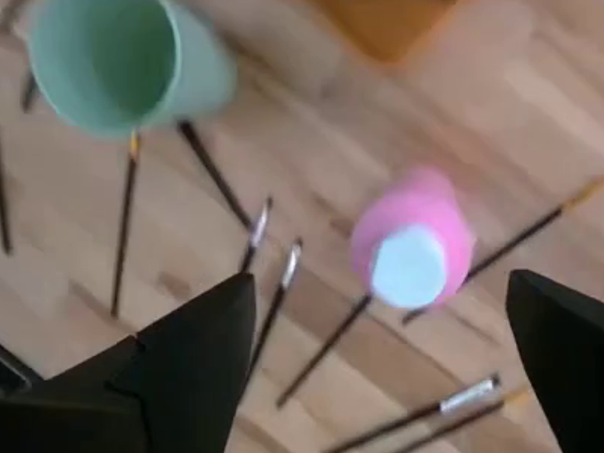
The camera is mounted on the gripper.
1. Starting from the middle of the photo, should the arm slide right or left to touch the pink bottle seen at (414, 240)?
right
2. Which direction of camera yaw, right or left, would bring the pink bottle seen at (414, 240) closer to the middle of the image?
right
